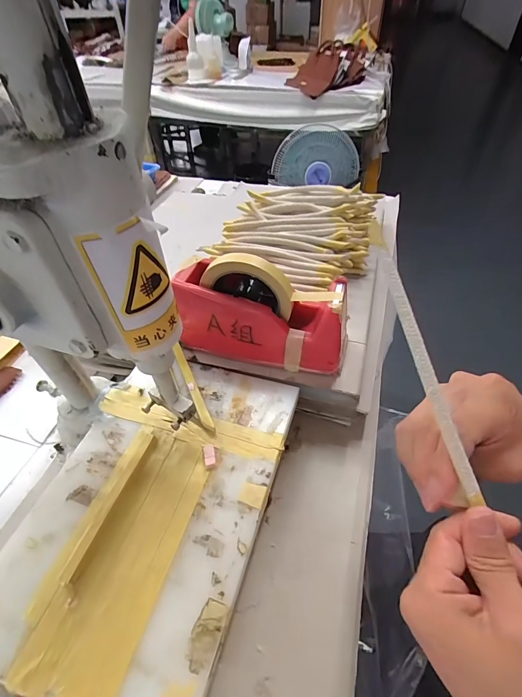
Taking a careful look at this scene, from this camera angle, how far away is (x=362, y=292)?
0.50m

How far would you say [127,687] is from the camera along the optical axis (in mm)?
229

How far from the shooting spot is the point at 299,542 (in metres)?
0.34

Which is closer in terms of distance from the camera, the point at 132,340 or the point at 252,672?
the point at 132,340

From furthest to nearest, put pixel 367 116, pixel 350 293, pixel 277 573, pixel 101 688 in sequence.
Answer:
pixel 367 116 > pixel 350 293 > pixel 277 573 > pixel 101 688

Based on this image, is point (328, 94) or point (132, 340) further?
point (328, 94)

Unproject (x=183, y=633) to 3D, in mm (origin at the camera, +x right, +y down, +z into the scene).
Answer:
(-56, 206, 250)

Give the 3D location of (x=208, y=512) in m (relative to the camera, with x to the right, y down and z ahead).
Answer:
(-0.047, 0.145, 0.305)

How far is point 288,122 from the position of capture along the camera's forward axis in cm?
160.9

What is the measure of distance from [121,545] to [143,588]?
0.125 ft

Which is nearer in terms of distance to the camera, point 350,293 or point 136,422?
point 136,422

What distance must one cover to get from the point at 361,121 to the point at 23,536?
185.3cm

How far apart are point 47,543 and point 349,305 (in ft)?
1.39

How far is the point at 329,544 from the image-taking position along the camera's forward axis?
13.36 inches

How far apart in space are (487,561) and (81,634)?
0.28 metres

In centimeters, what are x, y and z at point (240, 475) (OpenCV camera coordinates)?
(-1.9, 12.0, 32.6)

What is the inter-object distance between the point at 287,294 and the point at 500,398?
0.20m

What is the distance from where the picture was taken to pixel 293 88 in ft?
5.34

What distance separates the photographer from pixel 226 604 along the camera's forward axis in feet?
0.85

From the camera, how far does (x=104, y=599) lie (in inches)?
10.25

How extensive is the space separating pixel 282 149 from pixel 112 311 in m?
1.61

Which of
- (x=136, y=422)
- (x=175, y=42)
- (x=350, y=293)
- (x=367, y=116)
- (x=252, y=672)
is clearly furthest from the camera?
(x=175, y=42)

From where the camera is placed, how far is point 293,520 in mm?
356
